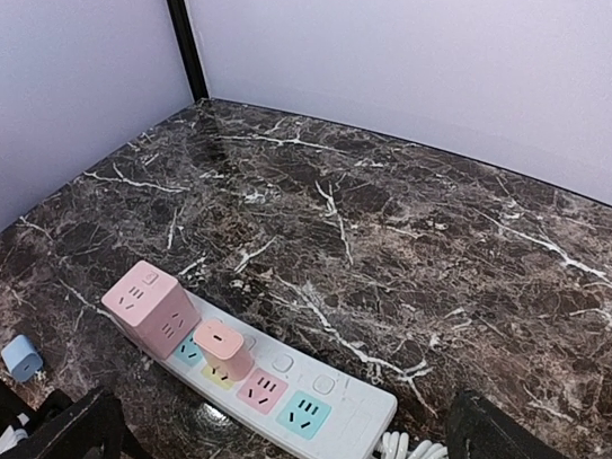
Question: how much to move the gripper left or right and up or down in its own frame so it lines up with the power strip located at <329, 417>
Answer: Right 3 centimetres and down 17 centimetres

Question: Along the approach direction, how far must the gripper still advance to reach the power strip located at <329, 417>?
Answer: 12 centimetres

